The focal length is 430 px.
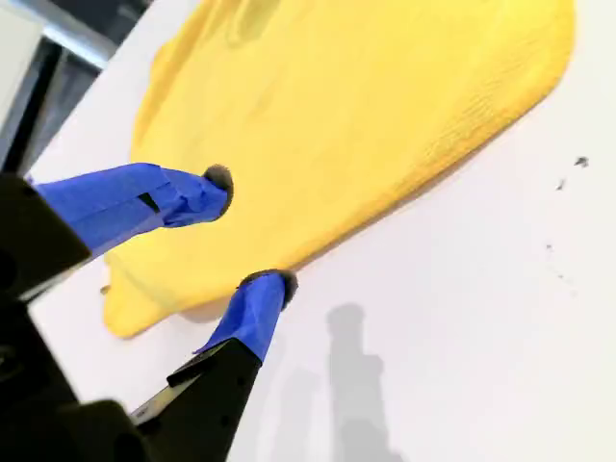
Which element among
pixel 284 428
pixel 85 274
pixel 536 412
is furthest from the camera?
pixel 85 274

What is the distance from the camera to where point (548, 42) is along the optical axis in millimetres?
166

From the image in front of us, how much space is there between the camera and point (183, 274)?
10.45 inches

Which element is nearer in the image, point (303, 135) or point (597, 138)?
point (597, 138)

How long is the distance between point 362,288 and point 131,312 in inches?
6.95

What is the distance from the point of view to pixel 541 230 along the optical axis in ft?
0.500

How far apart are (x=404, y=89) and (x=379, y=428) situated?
0.147m

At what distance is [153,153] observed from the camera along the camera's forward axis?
35.2cm

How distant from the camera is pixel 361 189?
0.199 m

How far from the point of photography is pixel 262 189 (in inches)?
9.58

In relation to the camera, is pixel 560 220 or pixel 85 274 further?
pixel 85 274

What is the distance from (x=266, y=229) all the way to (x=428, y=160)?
0.093 metres

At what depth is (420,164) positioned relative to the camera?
0.600 feet

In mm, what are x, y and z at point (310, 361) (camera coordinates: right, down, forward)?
(-1, 59, 195)

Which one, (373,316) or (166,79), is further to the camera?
(166,79)

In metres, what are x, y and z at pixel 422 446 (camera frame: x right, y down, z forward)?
(0.040, 0.077, 0.157)

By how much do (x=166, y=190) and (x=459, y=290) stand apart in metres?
0.112

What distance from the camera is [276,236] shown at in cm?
22.5

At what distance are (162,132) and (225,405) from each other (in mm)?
306

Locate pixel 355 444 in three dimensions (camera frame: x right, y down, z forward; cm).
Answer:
(1.7, 8.4, 17.2)

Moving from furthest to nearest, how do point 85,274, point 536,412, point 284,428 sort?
point 85,274, point 284,428, point 536,412

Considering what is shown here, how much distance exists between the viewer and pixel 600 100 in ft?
0.501
